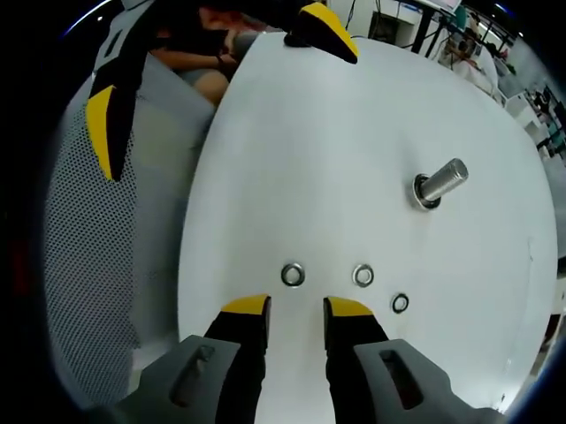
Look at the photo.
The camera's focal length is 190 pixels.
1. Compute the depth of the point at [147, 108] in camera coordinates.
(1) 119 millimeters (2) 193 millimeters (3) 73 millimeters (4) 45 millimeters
(1)
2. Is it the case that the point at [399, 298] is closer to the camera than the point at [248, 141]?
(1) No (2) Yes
(2)
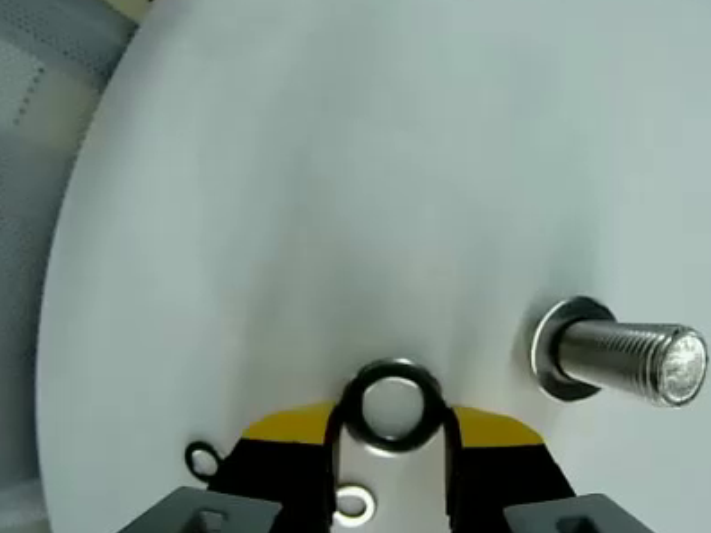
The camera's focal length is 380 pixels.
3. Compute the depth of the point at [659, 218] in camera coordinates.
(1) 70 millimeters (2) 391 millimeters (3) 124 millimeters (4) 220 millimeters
(3)
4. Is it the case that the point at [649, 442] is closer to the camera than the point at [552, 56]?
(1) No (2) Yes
(2)
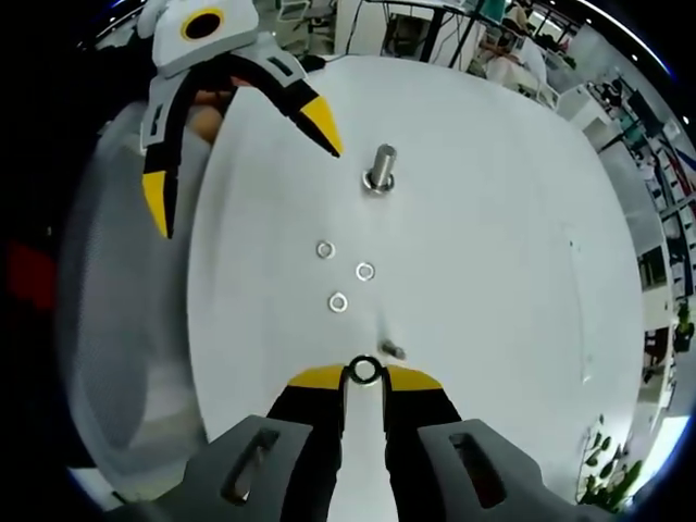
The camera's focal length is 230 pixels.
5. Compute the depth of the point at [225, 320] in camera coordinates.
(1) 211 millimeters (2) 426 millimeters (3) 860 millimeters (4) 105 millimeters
(1)
